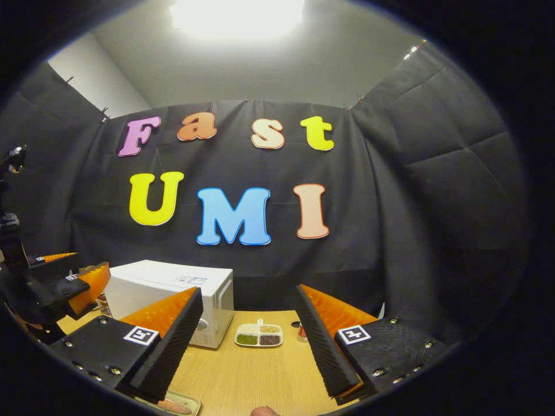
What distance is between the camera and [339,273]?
2.715 ft

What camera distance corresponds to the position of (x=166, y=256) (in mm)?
760

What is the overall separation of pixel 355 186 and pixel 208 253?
32.26 inches

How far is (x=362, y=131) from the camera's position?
0.934 m

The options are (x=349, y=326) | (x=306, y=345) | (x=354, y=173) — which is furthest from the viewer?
(x=354, y=173)

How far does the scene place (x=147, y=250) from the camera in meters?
0.745

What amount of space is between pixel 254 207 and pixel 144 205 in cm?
58.0

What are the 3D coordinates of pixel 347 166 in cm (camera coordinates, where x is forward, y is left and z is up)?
(92.4, -38.3, 24.8)

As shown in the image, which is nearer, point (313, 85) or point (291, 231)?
point (291, 231)

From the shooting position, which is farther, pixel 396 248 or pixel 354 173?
pixel 354 173

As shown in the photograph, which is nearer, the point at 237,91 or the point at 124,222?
the point at 124,222

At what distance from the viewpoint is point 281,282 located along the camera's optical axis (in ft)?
2.667

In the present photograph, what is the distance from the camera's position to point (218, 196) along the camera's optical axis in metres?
0.846

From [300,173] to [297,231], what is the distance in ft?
1.082

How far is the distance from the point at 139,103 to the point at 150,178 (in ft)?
6.548

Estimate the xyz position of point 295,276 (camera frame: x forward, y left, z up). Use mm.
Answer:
(824, -96, -367)

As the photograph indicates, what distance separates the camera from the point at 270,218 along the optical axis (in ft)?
2.827

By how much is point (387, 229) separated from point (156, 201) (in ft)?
3.768

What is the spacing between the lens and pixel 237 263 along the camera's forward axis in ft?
2.652

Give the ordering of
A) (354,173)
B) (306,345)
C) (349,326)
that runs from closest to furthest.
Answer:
(349,326), (306,345), (354,173)

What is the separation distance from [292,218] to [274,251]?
0.197 metres

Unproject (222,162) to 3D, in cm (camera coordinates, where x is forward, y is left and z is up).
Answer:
(88.0, 27.4, 26.4)

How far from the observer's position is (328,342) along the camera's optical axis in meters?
0.071
